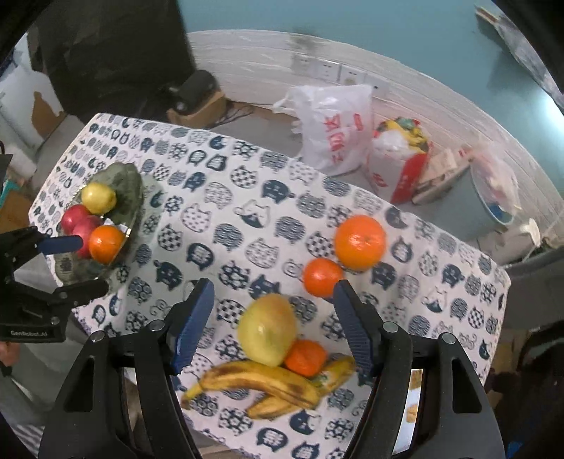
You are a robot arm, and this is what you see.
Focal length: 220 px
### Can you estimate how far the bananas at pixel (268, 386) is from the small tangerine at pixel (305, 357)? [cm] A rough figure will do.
5 cm.

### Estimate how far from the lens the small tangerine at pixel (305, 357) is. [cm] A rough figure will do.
20 cm.

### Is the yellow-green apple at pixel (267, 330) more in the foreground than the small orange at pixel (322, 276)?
Yes.

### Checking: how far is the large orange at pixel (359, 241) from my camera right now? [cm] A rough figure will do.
23 cm.

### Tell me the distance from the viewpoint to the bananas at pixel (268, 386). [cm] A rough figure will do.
18 cm.

